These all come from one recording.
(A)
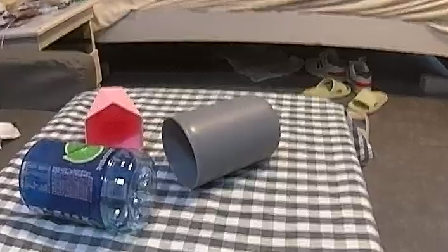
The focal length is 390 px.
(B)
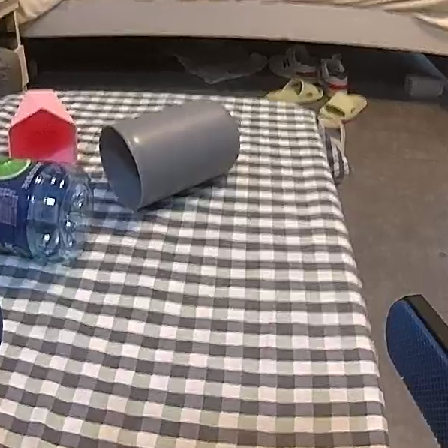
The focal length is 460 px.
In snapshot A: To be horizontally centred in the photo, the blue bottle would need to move right.
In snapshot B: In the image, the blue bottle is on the left.
